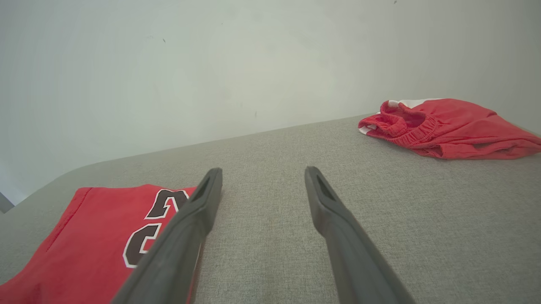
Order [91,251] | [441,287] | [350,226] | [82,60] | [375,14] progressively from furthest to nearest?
[82,60]
[375,14]
[91,251]
[441,287]
[350,226]

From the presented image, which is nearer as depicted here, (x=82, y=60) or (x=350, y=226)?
(x=350, y=226)

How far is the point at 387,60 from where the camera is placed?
52.5 cm

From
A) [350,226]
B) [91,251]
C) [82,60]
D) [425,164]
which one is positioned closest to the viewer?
[350,226]

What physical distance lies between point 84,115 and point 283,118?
634 mm

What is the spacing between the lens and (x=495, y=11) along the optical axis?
445 millimetres

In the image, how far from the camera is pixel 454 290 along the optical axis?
0.144 metres

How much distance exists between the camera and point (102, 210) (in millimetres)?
255

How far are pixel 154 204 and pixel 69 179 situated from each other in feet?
1.272

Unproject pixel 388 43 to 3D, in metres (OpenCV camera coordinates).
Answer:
(0.294, -0.311, 0.505)

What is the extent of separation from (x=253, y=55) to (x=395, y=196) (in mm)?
491

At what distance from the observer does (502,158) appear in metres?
0.236

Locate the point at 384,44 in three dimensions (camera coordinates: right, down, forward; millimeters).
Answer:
(285, -309, 507)

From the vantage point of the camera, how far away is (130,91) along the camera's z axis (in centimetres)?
60.3

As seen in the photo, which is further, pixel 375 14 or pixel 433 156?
pixel 375 14

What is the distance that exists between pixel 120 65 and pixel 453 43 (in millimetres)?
877

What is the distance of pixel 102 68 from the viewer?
573 mm

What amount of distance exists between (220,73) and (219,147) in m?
0.253

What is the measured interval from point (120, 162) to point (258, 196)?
0.396 m

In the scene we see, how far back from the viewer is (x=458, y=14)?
1.508ft

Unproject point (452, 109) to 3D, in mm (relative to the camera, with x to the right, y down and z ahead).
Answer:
(267, -87, 295)

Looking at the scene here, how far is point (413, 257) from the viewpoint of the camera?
6.60 inches
